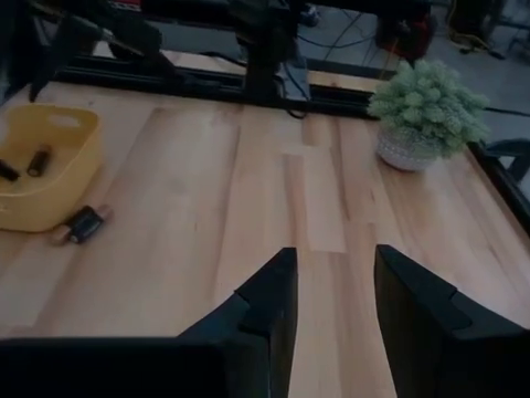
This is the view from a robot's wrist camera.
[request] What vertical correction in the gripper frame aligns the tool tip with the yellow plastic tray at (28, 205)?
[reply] Down 6 cm
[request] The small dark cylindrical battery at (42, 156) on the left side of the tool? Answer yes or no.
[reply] Yes
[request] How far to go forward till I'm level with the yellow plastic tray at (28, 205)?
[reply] 20 cm
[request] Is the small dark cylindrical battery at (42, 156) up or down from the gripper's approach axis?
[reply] Down
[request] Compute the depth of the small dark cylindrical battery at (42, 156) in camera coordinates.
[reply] 42 cm
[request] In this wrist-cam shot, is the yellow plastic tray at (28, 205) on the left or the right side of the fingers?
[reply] Left
